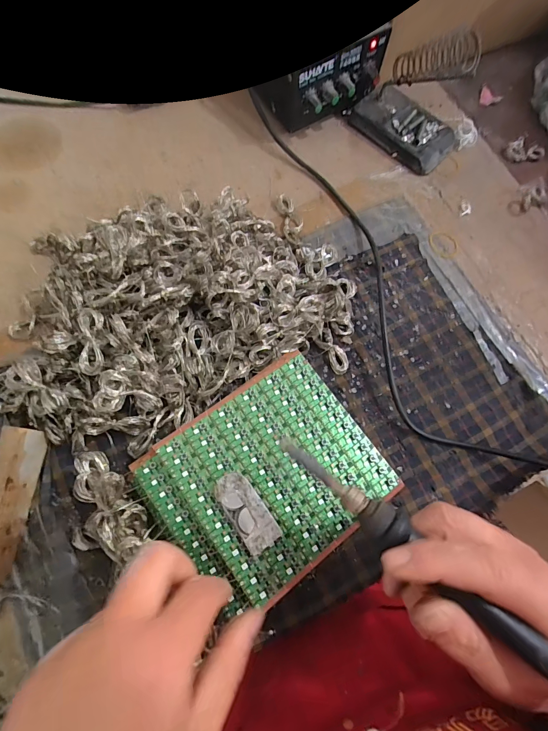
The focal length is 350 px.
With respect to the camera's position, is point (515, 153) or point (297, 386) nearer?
point (297, 386)

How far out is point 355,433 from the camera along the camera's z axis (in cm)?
26.3

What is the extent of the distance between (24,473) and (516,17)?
674 millimetres

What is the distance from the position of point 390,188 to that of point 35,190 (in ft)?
1.186

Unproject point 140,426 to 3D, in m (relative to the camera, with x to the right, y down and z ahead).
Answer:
(-0.106, 0.049, 0.283)

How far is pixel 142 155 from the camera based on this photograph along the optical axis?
1.209ft

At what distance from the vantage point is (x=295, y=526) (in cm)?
23.8

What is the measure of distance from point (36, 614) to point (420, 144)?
53.3 cm

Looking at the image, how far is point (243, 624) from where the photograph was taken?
183mm

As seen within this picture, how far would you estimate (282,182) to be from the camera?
0.366m

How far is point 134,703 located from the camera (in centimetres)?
12.7

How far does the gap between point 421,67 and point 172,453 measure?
417 mm

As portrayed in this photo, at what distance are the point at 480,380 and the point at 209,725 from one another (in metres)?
0.301

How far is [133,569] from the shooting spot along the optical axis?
0.166 meters

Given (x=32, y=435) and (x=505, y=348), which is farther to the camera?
(x=505, y=348)

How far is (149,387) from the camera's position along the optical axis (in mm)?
273

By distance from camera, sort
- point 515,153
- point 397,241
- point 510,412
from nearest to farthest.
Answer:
point 510,412 → point 397,241 → point 515,153

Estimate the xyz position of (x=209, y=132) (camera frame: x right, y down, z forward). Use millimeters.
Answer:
(-69, -248, 378)

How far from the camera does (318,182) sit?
14.46 inches

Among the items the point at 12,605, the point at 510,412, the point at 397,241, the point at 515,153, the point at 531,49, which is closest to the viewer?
the point at 12,605

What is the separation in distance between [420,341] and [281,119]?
277mm

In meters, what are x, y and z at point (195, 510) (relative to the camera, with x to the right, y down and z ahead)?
(-0.051, 0.095, 0.233)

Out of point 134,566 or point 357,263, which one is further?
point 357,263
